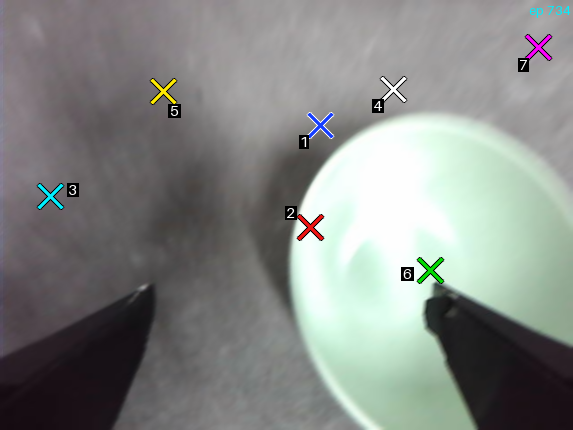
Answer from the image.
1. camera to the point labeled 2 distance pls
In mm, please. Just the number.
177
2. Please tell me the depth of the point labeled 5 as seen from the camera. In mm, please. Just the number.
235
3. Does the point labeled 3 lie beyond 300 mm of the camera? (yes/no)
No
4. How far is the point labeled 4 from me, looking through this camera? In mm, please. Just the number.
272
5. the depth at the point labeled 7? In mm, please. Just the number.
315
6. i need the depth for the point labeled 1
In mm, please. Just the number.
251
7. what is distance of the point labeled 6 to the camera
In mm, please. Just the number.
237
